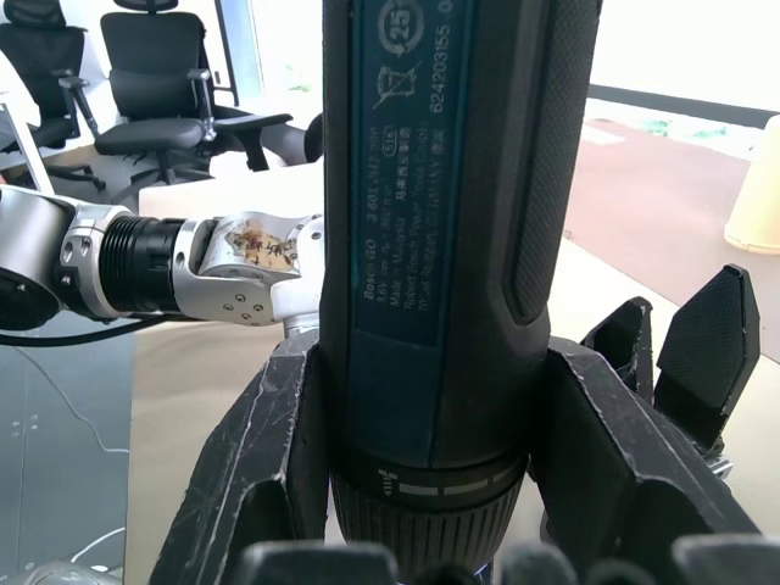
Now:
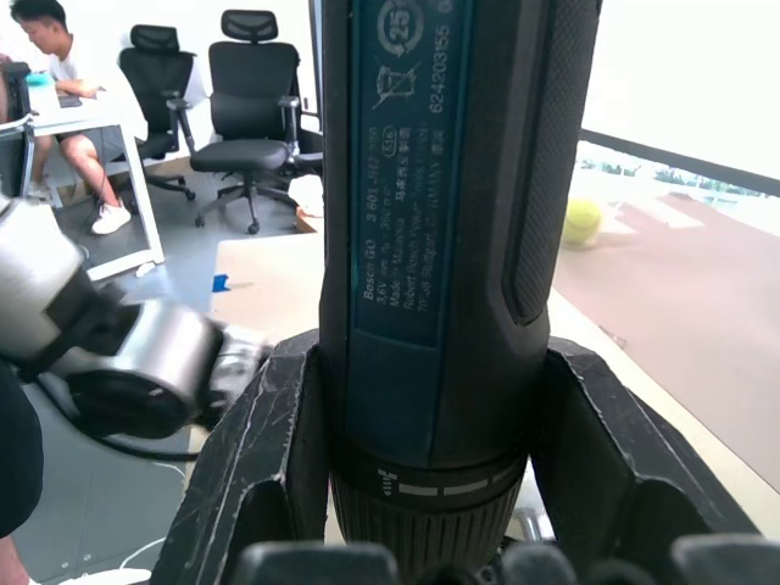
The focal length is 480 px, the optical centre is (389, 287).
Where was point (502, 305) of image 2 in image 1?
on the gripper
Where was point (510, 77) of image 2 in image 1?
on the gripper
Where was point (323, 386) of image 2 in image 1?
on the gripper
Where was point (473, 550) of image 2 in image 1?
on the gripper
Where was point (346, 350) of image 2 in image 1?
on the gripper
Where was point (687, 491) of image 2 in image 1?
on the gripper
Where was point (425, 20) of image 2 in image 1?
on the gripper
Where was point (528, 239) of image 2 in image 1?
on the gripper
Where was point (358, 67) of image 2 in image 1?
on the gripper
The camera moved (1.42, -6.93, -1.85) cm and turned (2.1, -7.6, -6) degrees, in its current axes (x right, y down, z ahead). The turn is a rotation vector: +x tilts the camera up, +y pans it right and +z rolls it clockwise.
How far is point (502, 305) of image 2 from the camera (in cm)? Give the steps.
Same point in image 1: it moves with the camera, so can't triangulate
Depth ≈ 6.4 cm
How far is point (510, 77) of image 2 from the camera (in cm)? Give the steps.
Same point in image 1: it moves with the camera, so can't triangulate
Depth ≈ 5.5 cm
